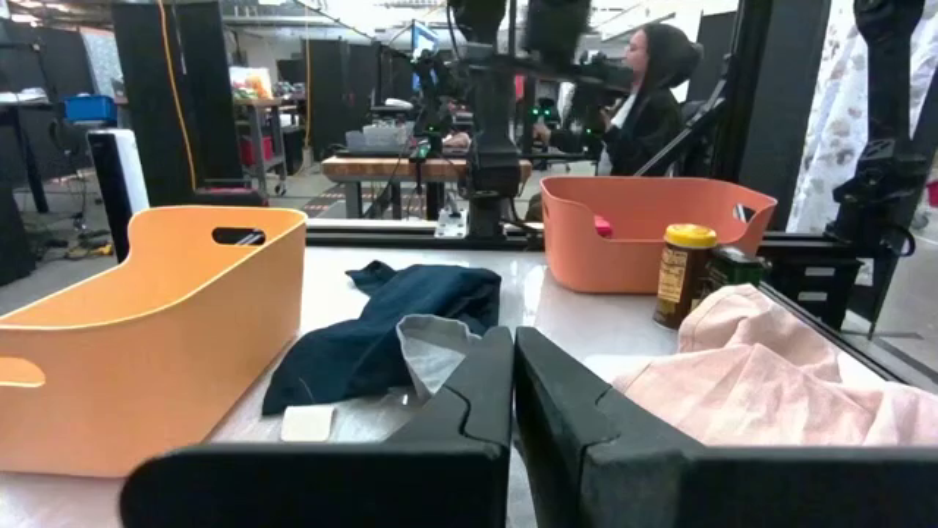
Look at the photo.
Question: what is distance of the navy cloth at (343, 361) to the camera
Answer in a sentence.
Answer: The estimated depth of the navy cloth from the camera is 0.415 m.

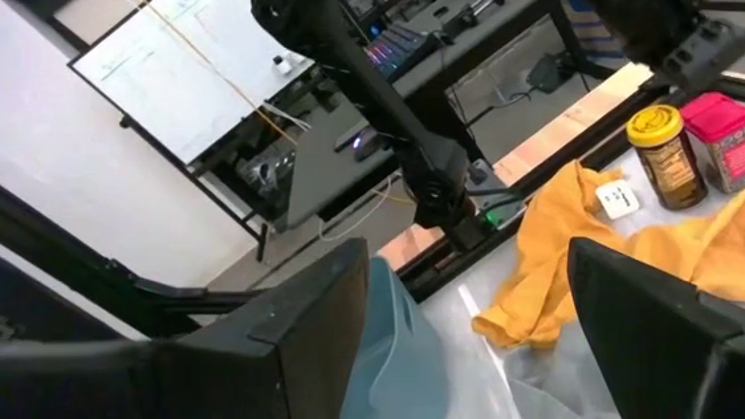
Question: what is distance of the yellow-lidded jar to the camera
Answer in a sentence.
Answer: The estimated depth of the yellow-lidded jar from the camera is 0.416 m.

